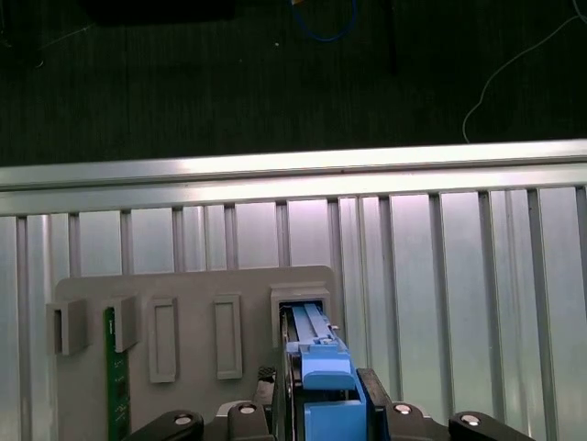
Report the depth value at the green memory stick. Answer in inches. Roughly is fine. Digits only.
10
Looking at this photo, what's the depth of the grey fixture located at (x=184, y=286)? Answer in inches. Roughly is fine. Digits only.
10
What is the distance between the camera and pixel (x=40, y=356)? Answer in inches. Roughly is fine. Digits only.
11
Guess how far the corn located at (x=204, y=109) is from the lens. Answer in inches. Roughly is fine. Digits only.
not in the image
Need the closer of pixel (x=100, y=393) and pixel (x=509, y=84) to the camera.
pixel (x=100, y=393)
